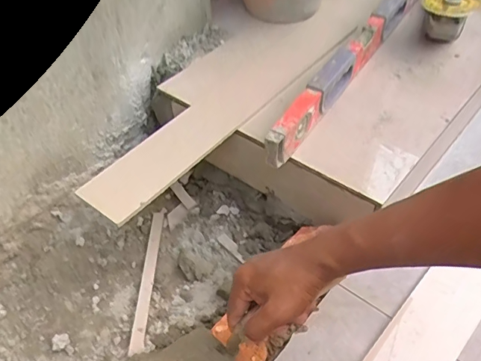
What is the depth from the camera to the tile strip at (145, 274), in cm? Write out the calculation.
Edge pixels: (159, 212), (135, 354)
Actual size across the line of sight ≈ 23.2 cm
Apparent size = √((159 - 135)² + (354 - 212)²) = 144 px
Focal length ≈ 440 px
Distance = focal length · actual size / apparent size = 440 · 23.2 / 144 = 70.9 cm
